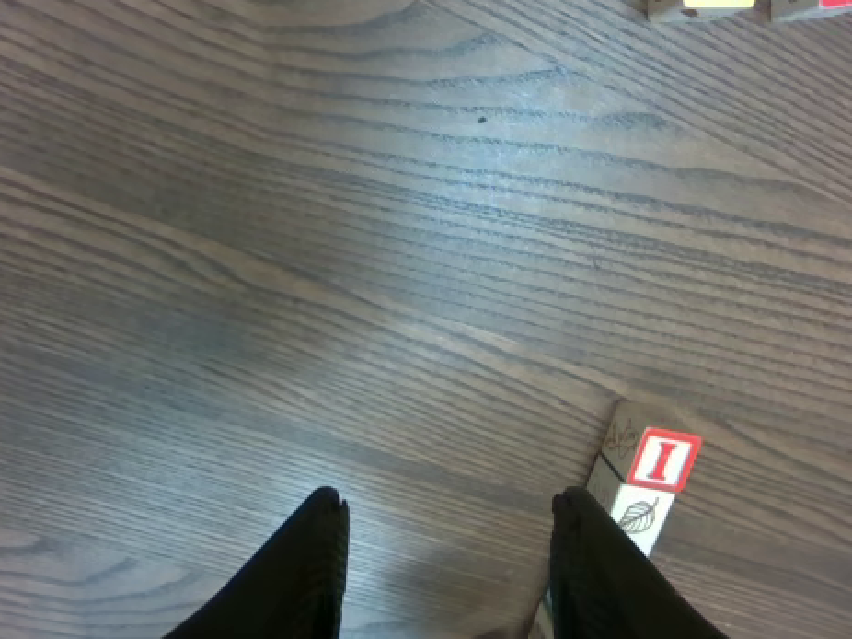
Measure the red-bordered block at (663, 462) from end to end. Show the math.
Physical span ≈ 2.9 cm
Endpoints: (654, 489), (675, 431)
Apparent span = √((675 - 654)² + (489 - 431)²) = 62 px
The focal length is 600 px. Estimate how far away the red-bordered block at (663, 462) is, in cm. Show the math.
Depth = focal length × physical span / apparent span = 600 × 2.9 / 62 = 28.1 cm
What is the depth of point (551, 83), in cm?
25.4
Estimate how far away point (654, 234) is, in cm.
27.9
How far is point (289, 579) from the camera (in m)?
0.066
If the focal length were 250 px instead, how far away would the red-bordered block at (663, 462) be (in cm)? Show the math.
Depth = focal length × physical span / apparent span = 250 × 2.9 / 62 = 11.7 cm
